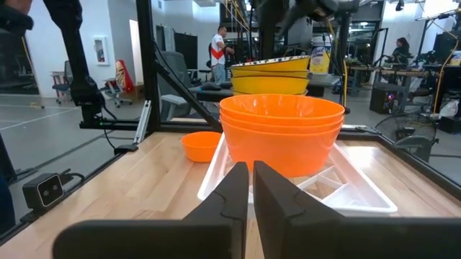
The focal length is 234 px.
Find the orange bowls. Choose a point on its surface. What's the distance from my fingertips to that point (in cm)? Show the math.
Where the fingertips would meet: pixel (251, 170), depth ≈ 10.9 cm
Orange bowls: pixel (280, 137), depth ≈ 17.9 cm
Forward = object depth - fingertip depth = 17.9 - 10.9 = 7.0 cm
Right of the fingertips ≈ 3.0 cm
Down from the fingertips ≈ -1.4 cm
Straight-line distance = √(forward² + right² + down²) = √(7.0² + 3.0² + (-1.4)²) = 7.7 cm
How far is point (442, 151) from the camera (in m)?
2.943
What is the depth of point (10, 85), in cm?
511.2
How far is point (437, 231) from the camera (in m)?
0.035
